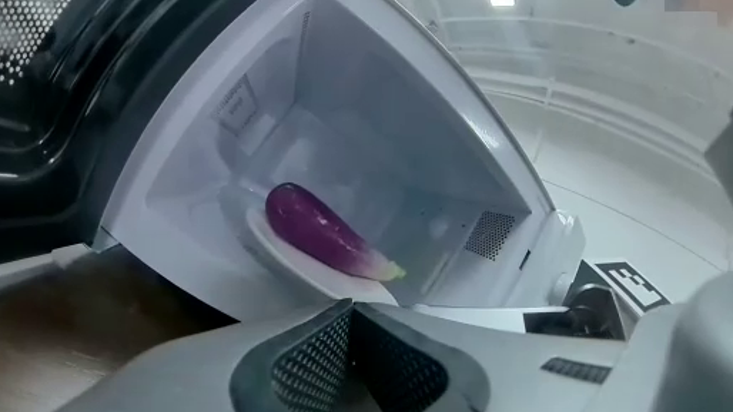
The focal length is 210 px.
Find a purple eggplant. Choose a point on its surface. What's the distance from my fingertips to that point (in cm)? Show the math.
Where the fingertips would meet: at (372, 290), depth ≈ 11.0 cm
Purple eggplant: at (301, 217), depth ≈ 16.6 cm
Forward = object depth - fingertip depth = 16.6 - 11.0 = 5.6 cm
Right of the fingertips ≈ -5.2 cm
Down from the fingertips ≈ -3.3 cm
Straight-line distance = sqrt(forward^2 + right^2 + down^2) = sqrt(5.6^2 + (-5.2)^2 + (-3.3)^2) = 8.3 cm
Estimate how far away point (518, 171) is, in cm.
17.8
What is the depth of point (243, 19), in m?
0.09
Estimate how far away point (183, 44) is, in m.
0.07
